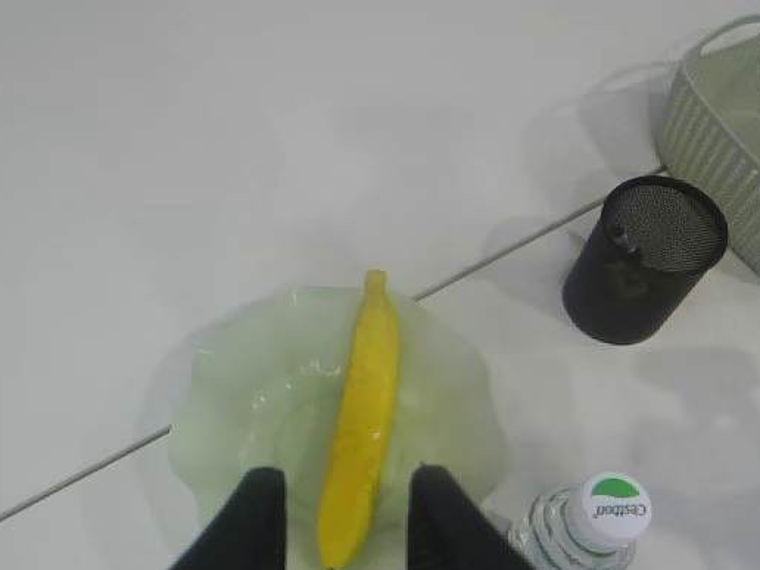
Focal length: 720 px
1. What forward distance along the gripper's pointing direction separates the fingertips from the pale green plate seen at (262, 405)?
approx. 374mm
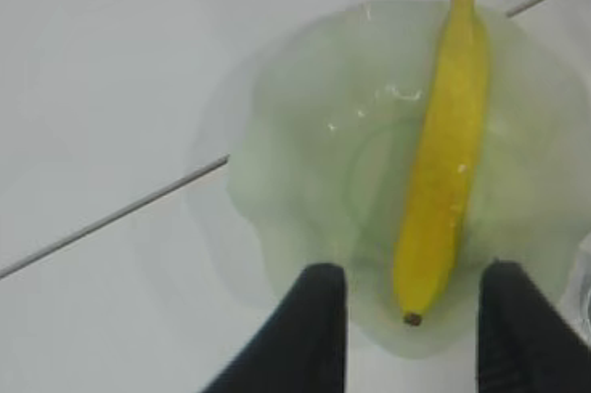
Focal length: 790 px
2. What forward distance along the gripper's pointing direction separates the fingertips from the yellow banana seen at (455, 114)?
approx. 350mm
